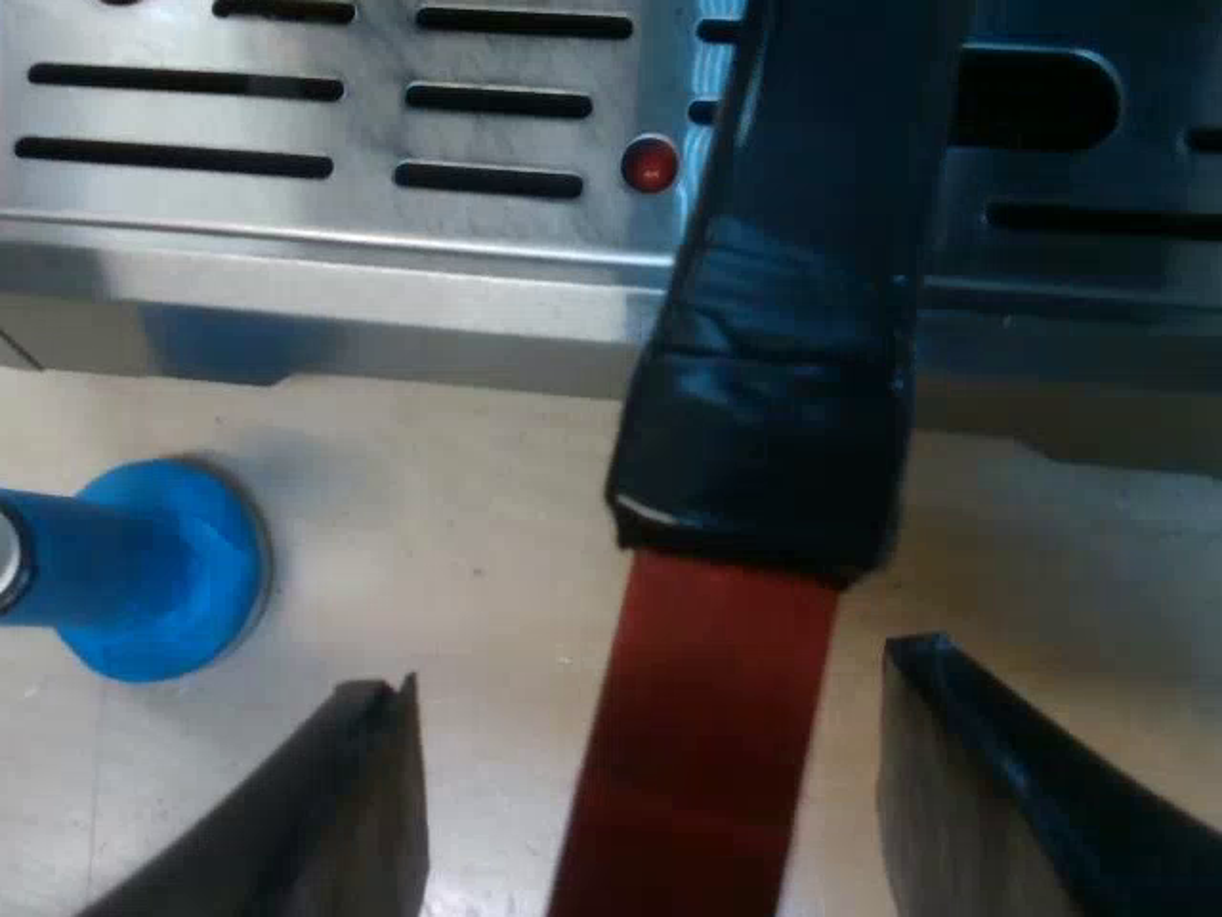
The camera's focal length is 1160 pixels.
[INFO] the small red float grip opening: 1.1 cm
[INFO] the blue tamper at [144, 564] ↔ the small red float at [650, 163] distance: 13.2 cm
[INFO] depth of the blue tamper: 24.3 cm
